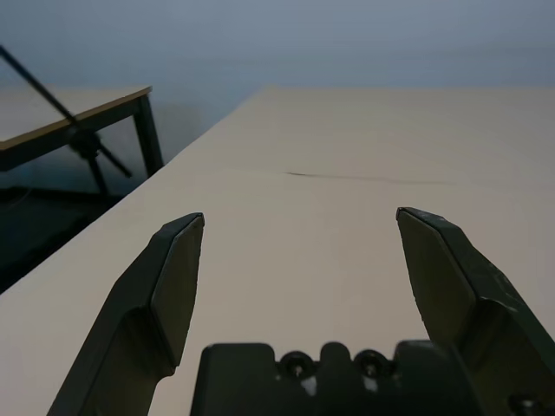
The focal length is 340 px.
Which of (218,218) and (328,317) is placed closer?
(328,317)

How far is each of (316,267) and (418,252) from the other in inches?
7.59

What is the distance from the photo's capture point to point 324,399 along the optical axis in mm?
56

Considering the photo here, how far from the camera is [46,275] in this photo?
296 millimetres

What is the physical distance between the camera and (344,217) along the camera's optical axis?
0.368m

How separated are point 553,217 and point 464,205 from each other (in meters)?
0.083

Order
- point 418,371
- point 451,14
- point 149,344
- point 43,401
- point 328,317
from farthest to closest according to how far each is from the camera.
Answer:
1. point 451,14
2. point 328,317
3. point 43,401
4. point 149,344
5. point 418,371

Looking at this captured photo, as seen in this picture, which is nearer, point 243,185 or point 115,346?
point 115,346

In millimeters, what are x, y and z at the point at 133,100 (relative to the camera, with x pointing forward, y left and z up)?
(1097, 461, 350)

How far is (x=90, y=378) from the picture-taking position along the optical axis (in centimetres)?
6.3

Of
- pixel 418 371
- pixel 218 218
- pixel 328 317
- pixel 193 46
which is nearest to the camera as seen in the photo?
pixel 418 371

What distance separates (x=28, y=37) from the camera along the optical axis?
1.440 m

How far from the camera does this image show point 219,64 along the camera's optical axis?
49.67 inches

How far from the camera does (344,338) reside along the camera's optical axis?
230 millimetres

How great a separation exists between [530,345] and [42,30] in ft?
6.069

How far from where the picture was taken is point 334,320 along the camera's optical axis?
24.4 cm

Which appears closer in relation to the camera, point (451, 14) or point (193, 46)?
point (451, 14)

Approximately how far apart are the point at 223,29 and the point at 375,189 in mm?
1023

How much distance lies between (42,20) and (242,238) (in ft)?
5.255

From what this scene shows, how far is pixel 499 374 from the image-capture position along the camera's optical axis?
0.074 meters

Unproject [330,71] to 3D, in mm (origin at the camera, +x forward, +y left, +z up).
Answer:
(1085, -170, 436)

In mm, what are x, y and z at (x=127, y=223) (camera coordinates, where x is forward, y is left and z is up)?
(373, 164, -16)

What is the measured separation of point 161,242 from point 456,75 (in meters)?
1.068
